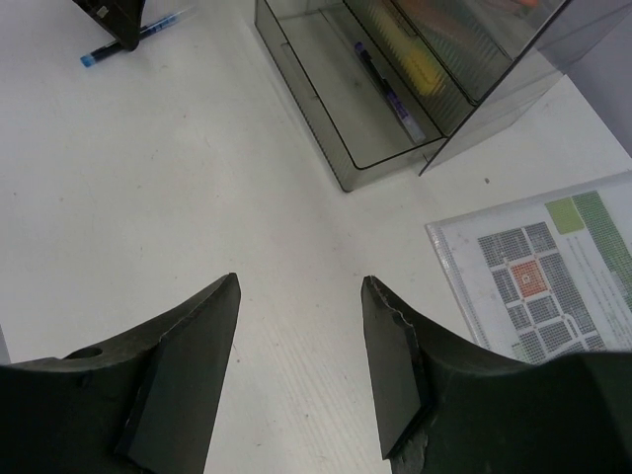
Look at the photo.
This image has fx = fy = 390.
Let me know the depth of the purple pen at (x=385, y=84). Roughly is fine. around 42cm
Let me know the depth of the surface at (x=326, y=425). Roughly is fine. around 32cm
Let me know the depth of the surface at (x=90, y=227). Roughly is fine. around 34cm
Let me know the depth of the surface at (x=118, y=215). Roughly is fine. around 35cm
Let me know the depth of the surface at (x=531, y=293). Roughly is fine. around 39cm
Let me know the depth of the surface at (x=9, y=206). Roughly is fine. around 33cm
